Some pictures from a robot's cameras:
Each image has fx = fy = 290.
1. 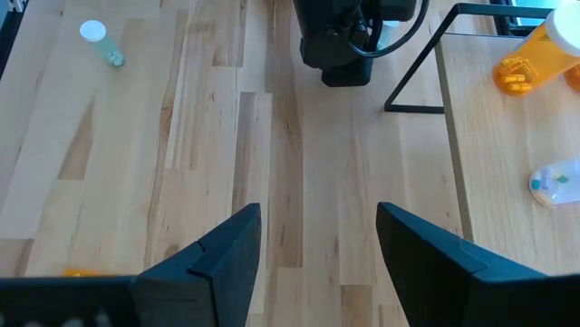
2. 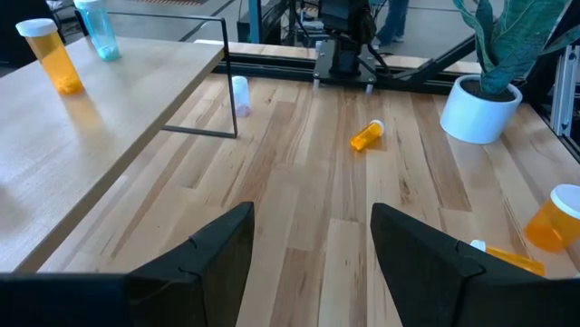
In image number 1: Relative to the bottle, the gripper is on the left.
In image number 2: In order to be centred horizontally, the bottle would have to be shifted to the right.
